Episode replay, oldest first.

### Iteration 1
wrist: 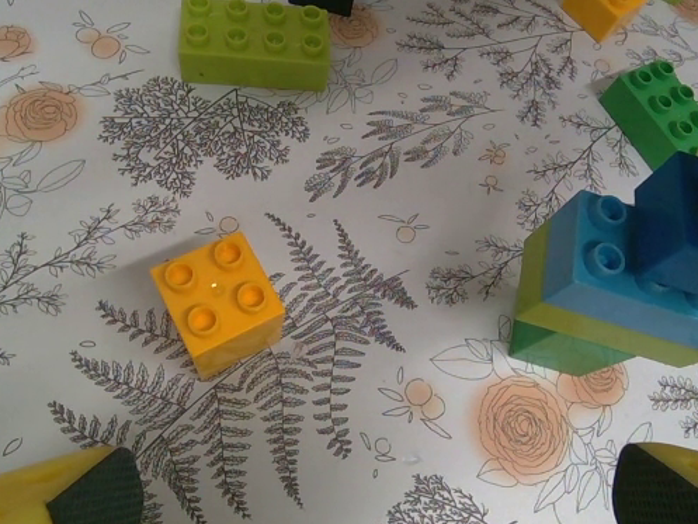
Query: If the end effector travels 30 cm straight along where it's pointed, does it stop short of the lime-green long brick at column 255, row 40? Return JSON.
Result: {"result": false}
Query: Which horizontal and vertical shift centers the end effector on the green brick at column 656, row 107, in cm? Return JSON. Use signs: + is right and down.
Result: {"right_cm": 13.8, "down_cm": -2.8}
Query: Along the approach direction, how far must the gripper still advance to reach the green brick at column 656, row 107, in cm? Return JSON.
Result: {"result_cm": 20.3}

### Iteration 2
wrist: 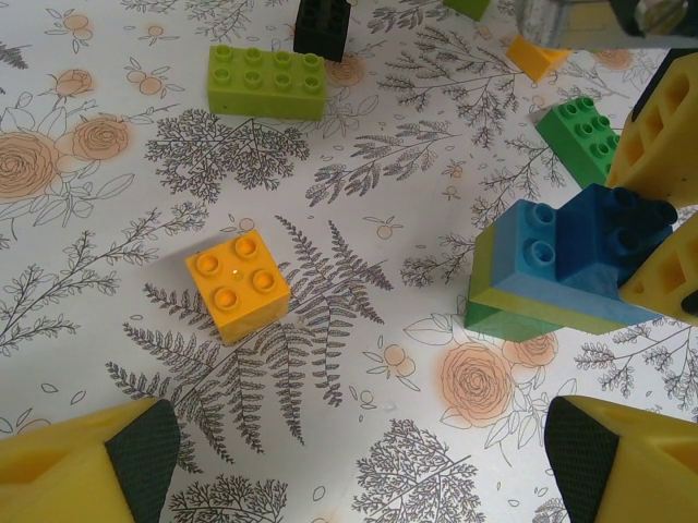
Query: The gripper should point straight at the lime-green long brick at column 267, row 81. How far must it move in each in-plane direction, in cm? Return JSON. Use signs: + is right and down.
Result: {"right_cm": -4.9, "down_cm": -6.0}
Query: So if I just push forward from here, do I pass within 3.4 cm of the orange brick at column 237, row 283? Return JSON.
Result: {"result": false}
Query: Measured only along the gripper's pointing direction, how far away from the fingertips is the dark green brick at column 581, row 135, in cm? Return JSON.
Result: {"result_cm": 20.2}

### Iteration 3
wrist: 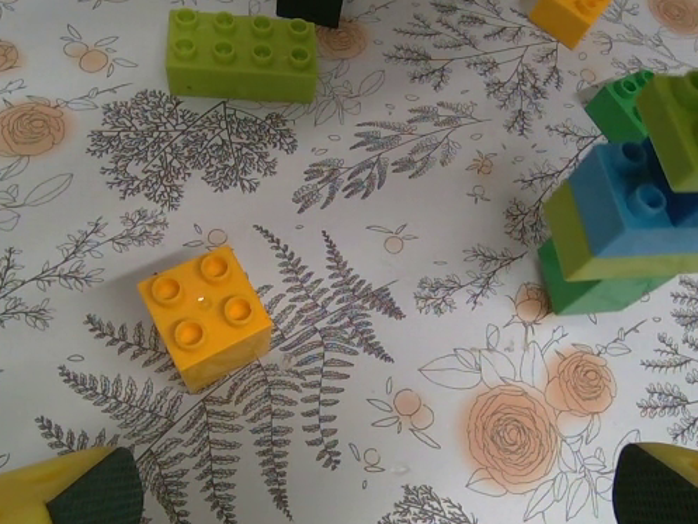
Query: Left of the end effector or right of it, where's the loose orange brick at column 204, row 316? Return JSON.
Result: {"result": "left"}

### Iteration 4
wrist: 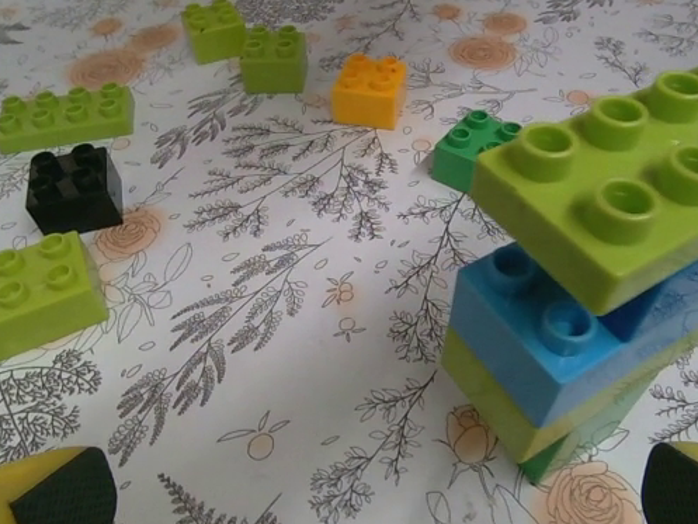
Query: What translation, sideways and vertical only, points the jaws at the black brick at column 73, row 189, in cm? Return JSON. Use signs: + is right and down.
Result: {"right_cm": -12.2, "down_cm": -0.5}

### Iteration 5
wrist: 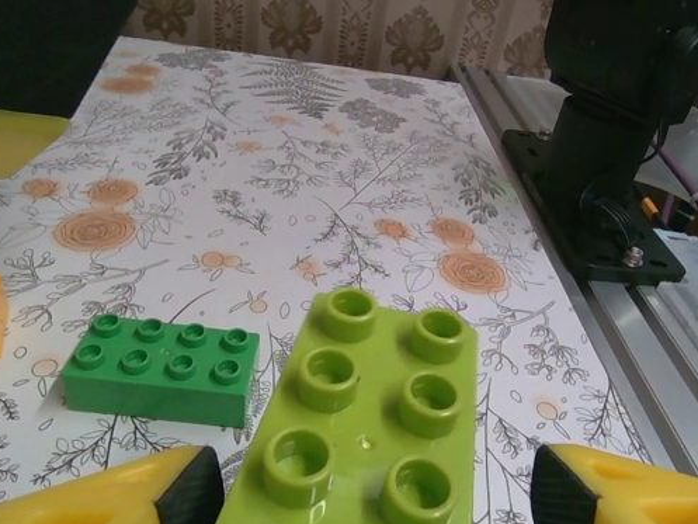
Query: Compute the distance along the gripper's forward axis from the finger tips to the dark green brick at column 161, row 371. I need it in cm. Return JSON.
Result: {"result_cm": 8.8}

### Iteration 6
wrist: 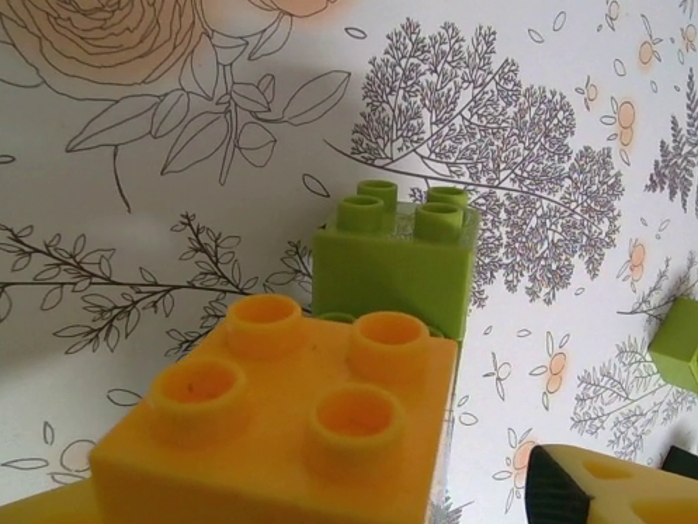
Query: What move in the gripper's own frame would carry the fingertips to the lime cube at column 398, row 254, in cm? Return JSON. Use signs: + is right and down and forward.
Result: {"right_cm": 0.4, "down_cm": -3.1, "forward_cm": 2.2}
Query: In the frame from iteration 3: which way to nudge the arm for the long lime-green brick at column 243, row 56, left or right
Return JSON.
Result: {"result": "left"}
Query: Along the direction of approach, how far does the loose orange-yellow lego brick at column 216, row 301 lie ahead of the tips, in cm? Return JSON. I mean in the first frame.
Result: {"result_cm": 7.8}
